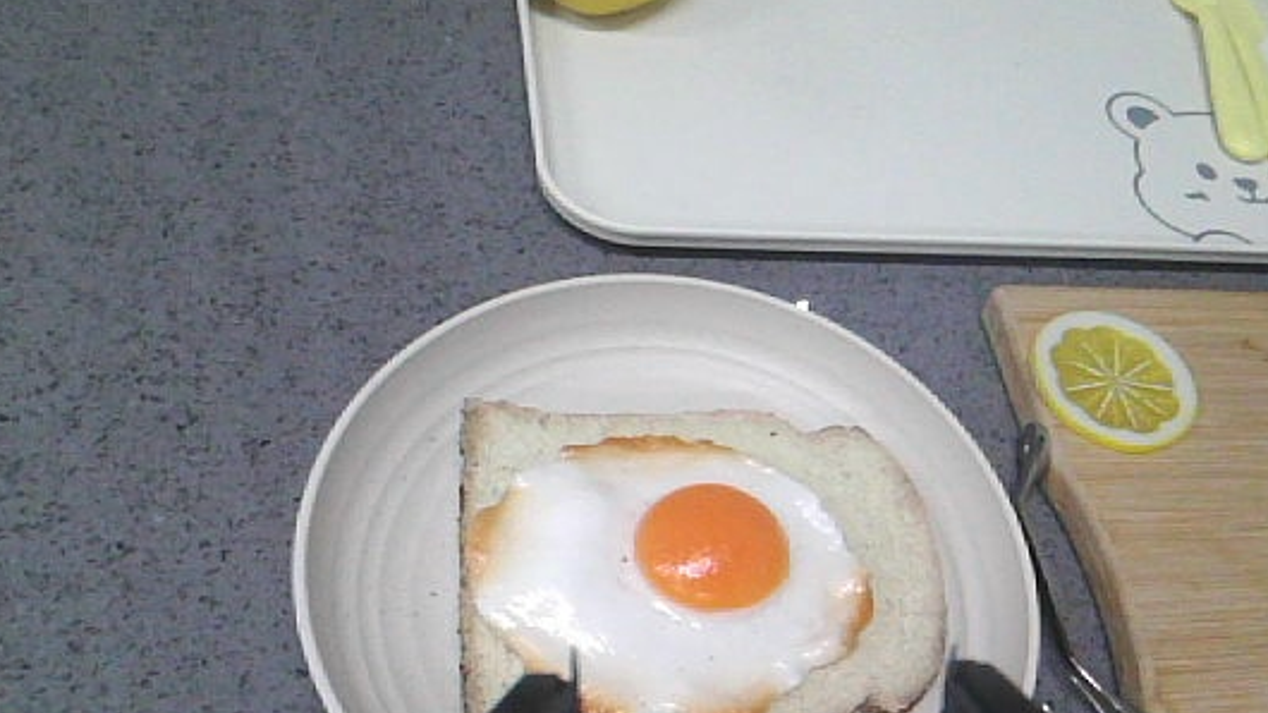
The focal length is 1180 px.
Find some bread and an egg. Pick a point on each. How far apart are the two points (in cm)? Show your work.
Bread: at (881, 678), depth ≈ 31.8 cm
Egg: at (695, 575), depth ≈ 31.1 cm
Gap across the image ≈ 5.7 cm
Depth gap = 31.8 − 31.1 = 0.7 cm
Straight-line distance = √(gap across the image² + depth gap²) = √(5.7² + 0.7²) = 5.7 cm
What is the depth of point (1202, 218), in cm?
50.4
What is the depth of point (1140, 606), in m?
0.351
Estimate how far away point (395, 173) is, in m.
0.410
